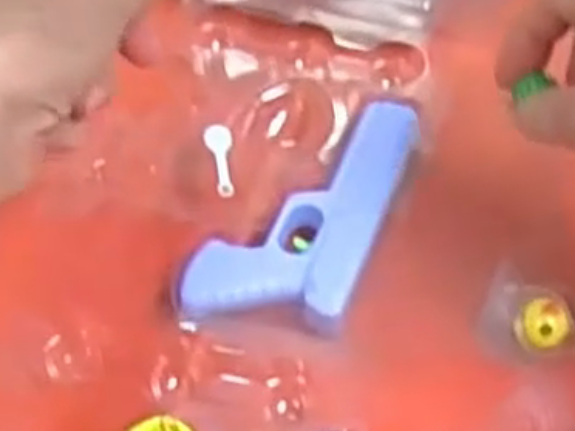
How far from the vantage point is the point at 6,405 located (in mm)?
381

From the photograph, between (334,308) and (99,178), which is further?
(99,178)

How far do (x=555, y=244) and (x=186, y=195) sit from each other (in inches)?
5.82

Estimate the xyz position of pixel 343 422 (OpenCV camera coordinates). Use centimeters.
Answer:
(1.9, 6.9, 36.3)

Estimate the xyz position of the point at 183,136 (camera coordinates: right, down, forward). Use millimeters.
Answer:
(-43, -33, 457)

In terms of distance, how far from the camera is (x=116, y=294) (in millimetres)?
405

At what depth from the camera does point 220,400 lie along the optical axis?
0.373 metres

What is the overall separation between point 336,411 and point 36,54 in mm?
151

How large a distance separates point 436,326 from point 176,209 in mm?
114

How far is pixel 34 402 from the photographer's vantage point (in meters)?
0.382

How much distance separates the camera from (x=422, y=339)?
0.390 m

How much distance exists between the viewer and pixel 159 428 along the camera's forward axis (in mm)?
358

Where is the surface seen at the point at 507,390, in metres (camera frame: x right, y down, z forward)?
(0.075, 0.059, 0.370)

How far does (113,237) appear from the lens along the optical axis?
0.426 meters

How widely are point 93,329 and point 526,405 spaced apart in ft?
0.503

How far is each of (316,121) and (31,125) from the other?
16.4 cm

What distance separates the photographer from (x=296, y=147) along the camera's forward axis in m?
0.452

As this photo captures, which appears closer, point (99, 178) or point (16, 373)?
point (16, 373)

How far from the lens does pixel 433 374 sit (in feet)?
1.236

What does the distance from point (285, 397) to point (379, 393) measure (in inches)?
1.28
